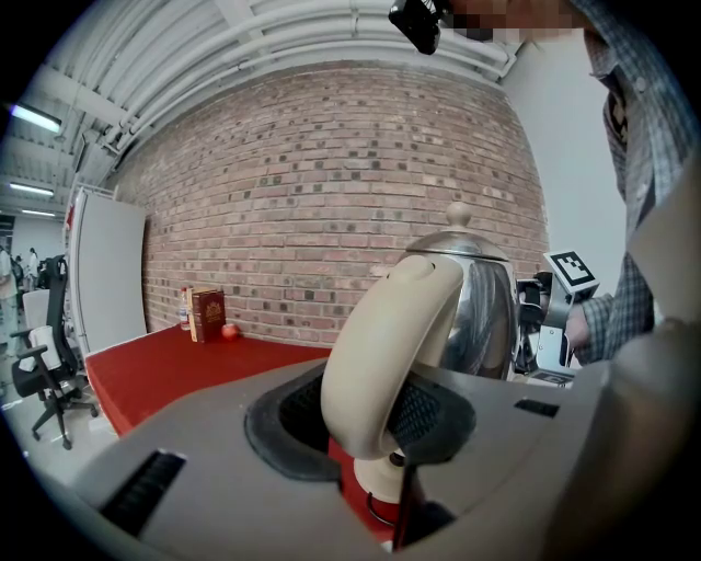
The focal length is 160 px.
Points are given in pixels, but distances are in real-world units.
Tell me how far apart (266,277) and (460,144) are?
114.3 centimetres

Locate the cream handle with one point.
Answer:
(383, 352)

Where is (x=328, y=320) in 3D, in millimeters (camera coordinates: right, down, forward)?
(-104, 176, 679)

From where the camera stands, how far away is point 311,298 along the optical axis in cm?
67.8

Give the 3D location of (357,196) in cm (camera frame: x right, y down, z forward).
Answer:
(2.0, -34.2, 64.7)

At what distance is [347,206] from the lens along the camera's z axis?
2.136 ft

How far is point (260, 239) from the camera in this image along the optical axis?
0.675 m

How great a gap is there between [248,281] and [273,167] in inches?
21.79

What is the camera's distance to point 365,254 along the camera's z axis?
2.159 feet

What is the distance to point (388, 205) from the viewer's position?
2.109 ft

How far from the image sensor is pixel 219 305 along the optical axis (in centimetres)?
66.4

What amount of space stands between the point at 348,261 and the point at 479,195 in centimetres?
68.9

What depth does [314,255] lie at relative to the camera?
2.190ft

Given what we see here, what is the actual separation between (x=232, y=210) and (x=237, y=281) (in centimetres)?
34.7

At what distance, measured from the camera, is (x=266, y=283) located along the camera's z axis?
0.684m
